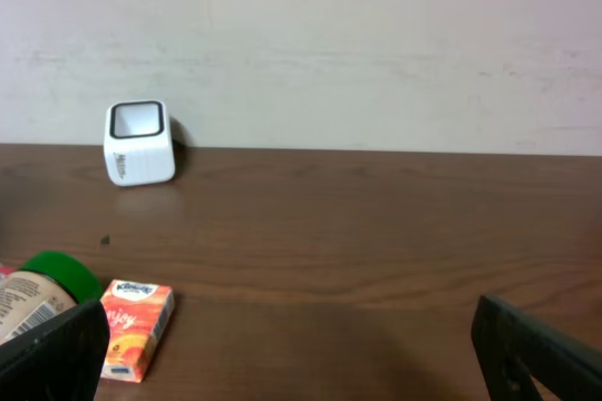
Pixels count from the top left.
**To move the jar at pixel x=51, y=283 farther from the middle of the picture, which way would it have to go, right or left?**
Left.

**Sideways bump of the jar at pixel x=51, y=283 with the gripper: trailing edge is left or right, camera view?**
Right.

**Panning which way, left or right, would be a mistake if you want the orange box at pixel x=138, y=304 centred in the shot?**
Right.

